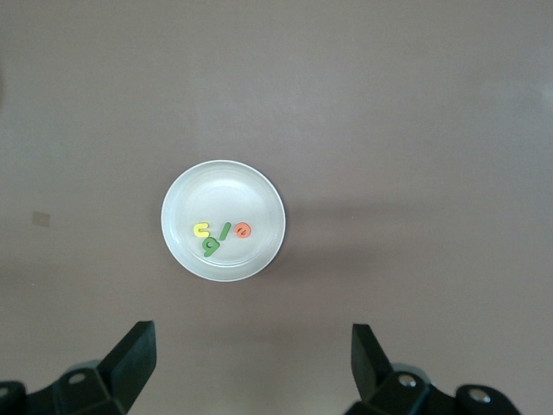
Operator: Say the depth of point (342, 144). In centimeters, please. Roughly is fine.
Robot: 53
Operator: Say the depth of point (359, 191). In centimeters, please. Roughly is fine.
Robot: 54
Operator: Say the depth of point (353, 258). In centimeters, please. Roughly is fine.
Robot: 56
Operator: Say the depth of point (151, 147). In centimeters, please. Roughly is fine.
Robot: 54
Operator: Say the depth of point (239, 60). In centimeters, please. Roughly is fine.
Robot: 52
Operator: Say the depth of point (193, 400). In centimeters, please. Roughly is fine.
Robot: 61
